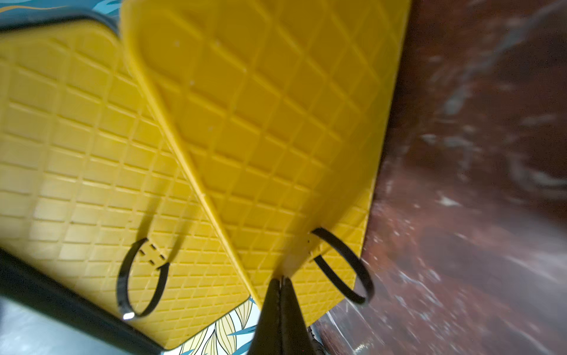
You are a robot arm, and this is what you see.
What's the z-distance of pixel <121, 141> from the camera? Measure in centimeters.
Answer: 7.5 centimeters
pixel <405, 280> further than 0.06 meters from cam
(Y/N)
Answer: Y
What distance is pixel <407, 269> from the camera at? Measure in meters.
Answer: 0.103 meters
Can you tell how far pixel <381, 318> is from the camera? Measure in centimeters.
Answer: 14.8 centimeters
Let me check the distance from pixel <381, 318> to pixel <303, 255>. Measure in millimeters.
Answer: 105 millimeters
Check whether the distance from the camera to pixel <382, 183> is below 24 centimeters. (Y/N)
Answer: Y
